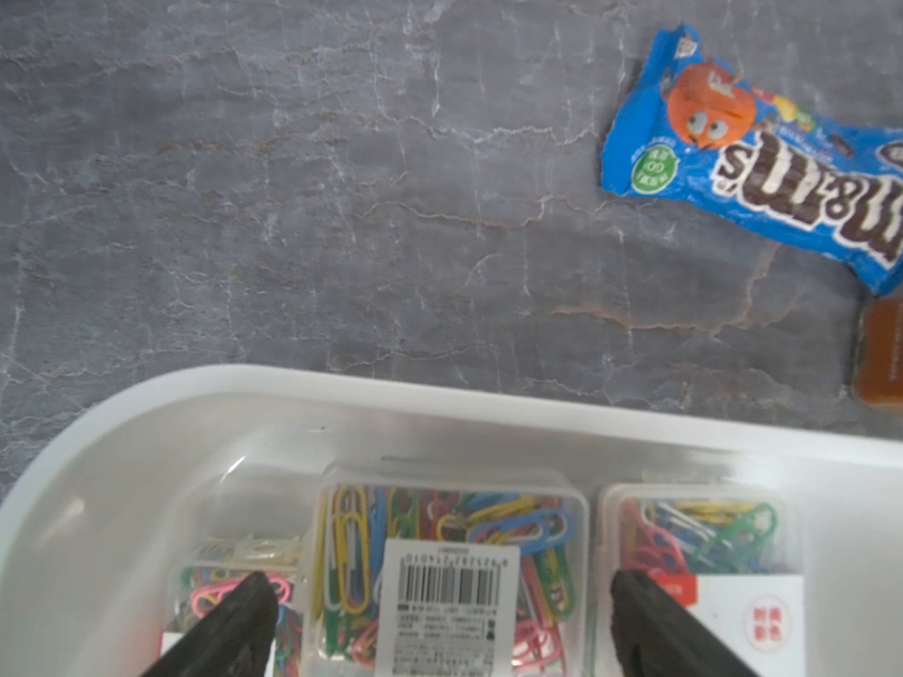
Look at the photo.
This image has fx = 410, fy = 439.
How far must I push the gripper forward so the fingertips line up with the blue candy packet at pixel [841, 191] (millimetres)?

93 millimetres

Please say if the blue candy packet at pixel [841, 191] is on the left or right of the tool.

right

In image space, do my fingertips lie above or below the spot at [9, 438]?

below

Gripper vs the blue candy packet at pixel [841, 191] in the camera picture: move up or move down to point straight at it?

up

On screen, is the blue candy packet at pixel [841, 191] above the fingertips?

yes

